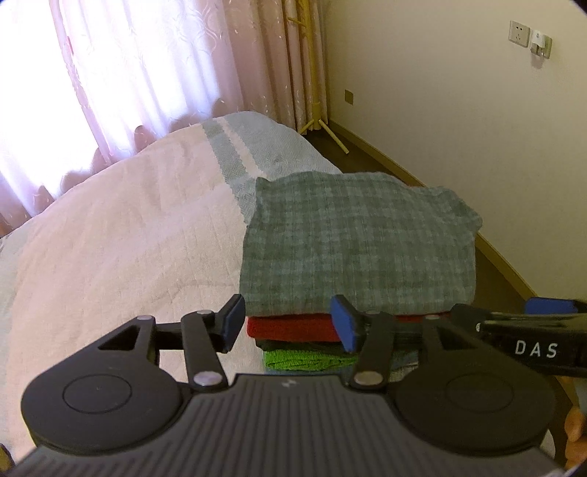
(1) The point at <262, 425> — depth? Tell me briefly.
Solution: About 1.8 in.
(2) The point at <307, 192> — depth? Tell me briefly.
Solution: About 12.0 in.
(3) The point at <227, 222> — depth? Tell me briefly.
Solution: About 24.1 in.
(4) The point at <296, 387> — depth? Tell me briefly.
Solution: About 2.3 in.
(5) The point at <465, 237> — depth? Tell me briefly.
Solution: About 10.8 in.
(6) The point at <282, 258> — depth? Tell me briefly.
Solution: About 9.7 in.
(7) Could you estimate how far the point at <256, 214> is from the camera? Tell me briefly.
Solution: About 11.2 in.
